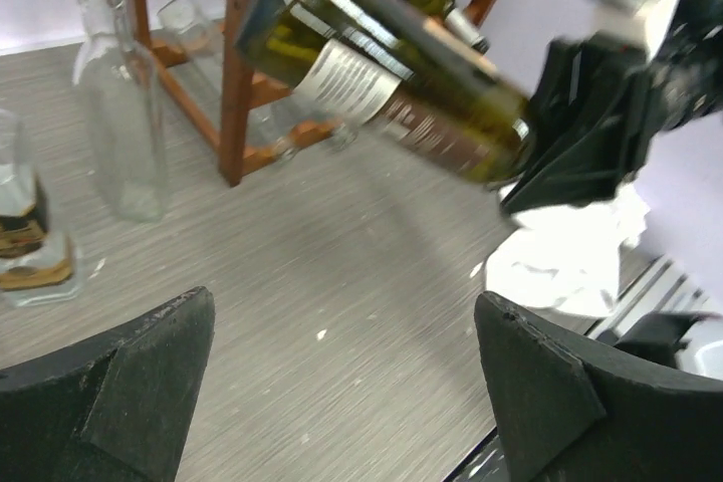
If the gripper moved right, as seen from its wrist camera, would that carry it toward the labelled bottle near (114, 70)?
=> No.
If the robot grabbed the labelled bottle near (114, 70) when it meant to grab the wine bottle near (367, 55), did it err to the left or right?
=> Left.
